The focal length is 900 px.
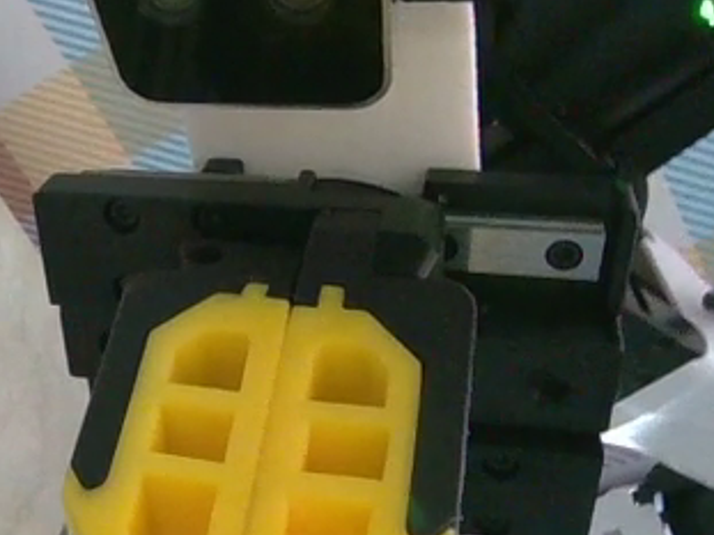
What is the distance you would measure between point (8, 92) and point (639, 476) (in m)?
0.534

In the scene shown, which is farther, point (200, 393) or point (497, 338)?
point (497, 338)

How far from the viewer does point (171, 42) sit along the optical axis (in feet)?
0.423

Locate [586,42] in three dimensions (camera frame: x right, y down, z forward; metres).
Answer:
(0.048, -0.048, 0.202)

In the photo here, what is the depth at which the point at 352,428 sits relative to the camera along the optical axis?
0.390 ft

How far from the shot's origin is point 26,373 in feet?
1.956

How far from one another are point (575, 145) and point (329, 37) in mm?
103

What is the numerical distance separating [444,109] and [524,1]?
64mm

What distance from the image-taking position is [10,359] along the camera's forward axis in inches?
23.05

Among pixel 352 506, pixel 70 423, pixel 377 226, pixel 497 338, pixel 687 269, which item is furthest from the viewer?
pixel 70 423

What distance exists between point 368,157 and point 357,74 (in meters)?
0.033

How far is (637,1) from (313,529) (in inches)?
5.40

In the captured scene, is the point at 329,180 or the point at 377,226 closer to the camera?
the point at 377,226

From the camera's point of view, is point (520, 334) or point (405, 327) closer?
point (405, 327)

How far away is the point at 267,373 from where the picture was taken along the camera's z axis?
12.3 centimetres

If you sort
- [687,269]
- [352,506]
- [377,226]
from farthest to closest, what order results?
1. [687,269]
2. [377,226]
3. [352,506]

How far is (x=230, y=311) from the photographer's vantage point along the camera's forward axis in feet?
0.427

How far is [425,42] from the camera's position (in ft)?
0.456

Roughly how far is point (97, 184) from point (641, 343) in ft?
0.587

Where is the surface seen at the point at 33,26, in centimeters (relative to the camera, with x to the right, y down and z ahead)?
(-25.1, -18.9, 67.1)

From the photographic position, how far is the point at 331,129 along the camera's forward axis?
0.160 m

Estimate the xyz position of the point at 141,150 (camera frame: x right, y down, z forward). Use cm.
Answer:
(-17.5, -9.5, 71.6)

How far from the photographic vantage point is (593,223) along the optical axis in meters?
0.157
